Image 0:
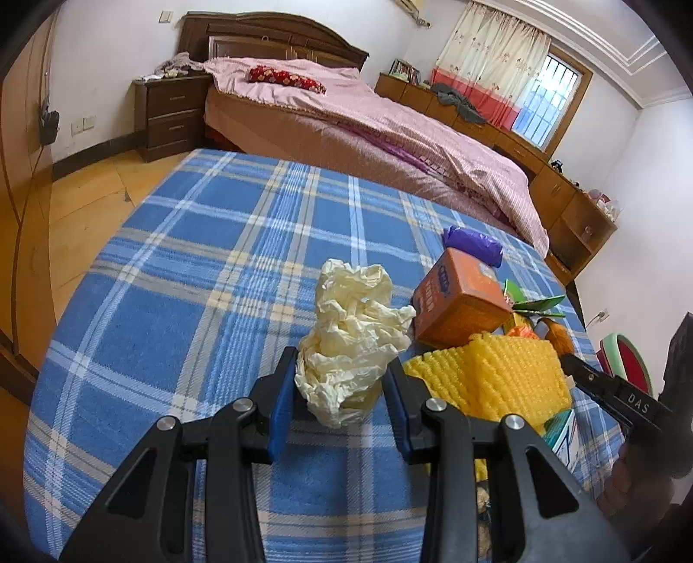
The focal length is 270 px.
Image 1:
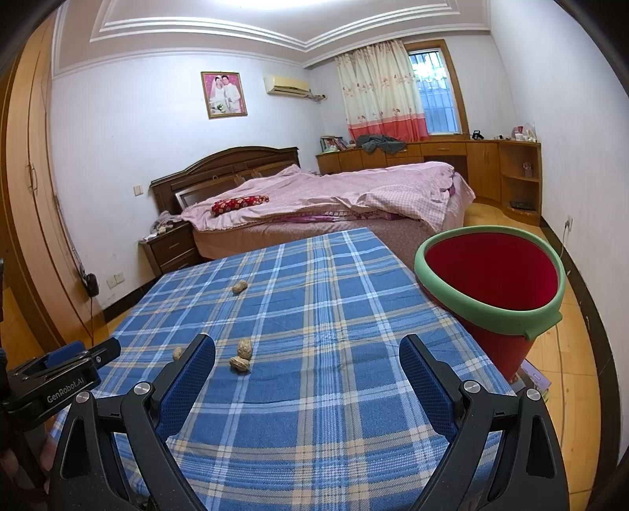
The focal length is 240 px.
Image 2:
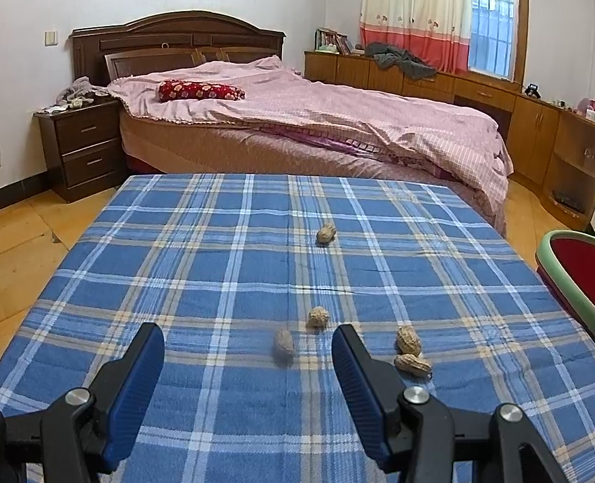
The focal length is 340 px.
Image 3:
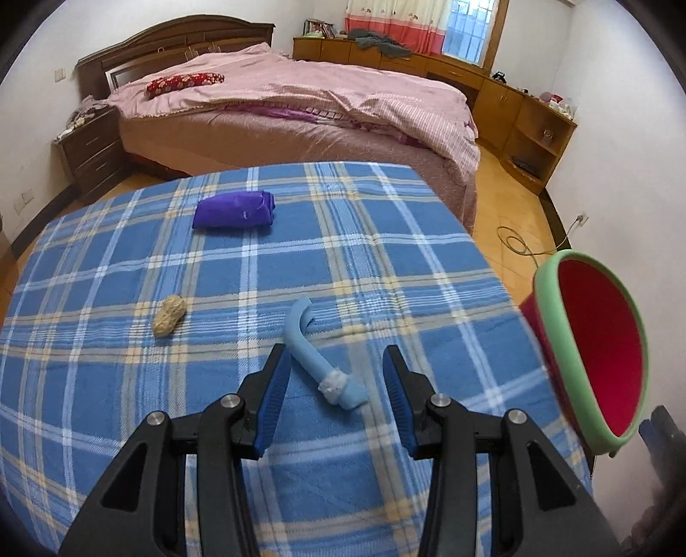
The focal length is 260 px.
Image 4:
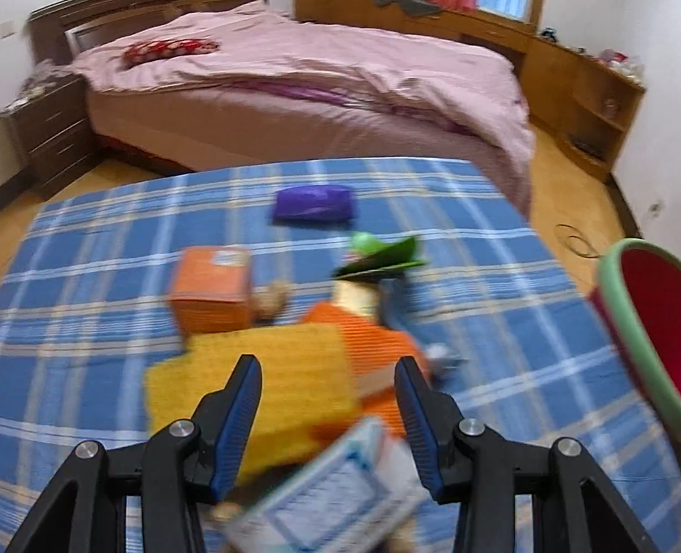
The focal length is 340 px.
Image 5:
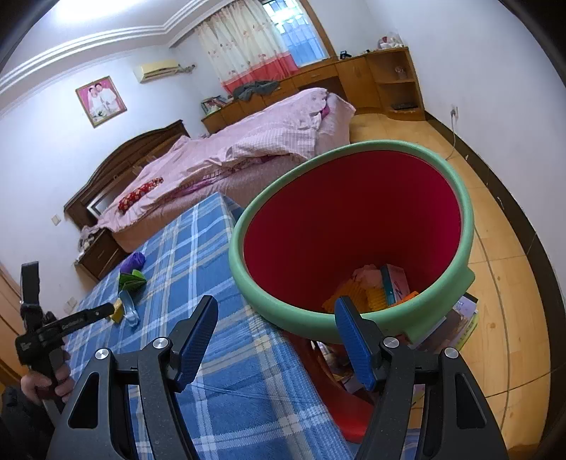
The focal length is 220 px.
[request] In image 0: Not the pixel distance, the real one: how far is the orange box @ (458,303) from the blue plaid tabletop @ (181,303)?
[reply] 0.157 meters
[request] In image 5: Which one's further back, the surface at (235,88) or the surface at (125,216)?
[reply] the surface at (235,88)
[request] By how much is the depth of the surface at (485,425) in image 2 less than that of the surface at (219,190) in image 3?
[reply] 0.182 meters
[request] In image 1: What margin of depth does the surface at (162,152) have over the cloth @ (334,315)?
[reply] 1.538 meters
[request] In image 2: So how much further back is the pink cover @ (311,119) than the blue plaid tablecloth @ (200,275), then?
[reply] 0.869 meters
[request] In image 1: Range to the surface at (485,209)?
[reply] 2.168 meters
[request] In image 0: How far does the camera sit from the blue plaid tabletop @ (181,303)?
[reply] 0.132 meters
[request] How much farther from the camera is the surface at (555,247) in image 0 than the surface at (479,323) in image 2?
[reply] 1.789 meters
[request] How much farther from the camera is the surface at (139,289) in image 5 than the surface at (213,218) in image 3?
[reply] 0.101 meters
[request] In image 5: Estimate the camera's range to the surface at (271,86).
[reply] 2.513 meters
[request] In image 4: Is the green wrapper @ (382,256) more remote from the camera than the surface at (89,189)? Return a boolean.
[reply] false
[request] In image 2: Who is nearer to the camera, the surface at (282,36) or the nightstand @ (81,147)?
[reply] the nightstand @ (81,147)
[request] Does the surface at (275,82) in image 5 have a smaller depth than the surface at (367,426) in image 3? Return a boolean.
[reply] false
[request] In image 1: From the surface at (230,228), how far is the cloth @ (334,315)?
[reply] 1.370 meters
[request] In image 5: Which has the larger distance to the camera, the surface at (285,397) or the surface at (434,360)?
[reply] the surface at (285,397)
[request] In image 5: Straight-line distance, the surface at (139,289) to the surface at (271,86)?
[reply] 3.168 meters
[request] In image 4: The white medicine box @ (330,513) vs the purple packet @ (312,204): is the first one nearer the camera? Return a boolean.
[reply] true
